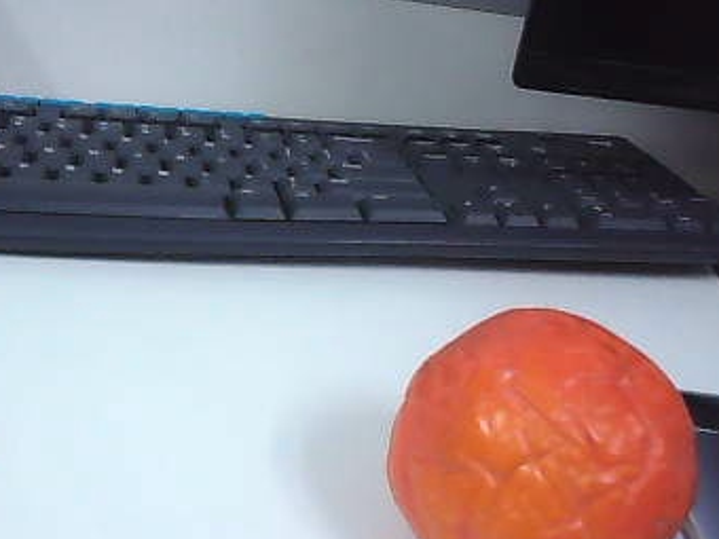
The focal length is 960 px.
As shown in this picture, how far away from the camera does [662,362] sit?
0.39m

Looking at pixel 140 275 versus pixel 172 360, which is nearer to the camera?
pixel 172 360

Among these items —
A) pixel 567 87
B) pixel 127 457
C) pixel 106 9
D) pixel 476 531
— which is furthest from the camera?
pixel 106 9

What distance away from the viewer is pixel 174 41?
1.833 feet

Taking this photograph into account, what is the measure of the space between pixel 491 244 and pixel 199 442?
17.8cm

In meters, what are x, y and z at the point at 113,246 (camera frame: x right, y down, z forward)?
(-0.097, -0.009, 0.374)

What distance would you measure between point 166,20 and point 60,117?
0.411 feet

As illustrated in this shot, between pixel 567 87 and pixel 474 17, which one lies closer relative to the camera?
pixel 567 87

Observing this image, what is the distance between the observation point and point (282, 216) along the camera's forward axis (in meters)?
0.40

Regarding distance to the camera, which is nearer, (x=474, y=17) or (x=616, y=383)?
(x=616, y=383)

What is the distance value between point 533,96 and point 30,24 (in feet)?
0.96

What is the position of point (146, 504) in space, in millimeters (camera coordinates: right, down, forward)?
(-59, 65, 260)

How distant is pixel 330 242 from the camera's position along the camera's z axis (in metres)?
0.40

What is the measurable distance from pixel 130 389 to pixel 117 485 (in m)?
0.05

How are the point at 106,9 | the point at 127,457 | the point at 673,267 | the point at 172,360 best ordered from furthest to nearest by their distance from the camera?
the point at 106,9, the point at 673,267, the point at 172,360, the point at 127,457

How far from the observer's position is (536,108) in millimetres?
577

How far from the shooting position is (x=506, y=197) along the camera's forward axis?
0.45 m

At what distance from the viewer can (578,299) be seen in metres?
0.42

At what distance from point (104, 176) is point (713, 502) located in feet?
0.87

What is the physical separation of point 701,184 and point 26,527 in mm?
452

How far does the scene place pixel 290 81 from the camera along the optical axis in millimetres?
571

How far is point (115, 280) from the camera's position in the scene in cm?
36.8

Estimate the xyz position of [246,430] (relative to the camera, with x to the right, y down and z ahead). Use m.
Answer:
(-0.036, 0.051, 0.298)
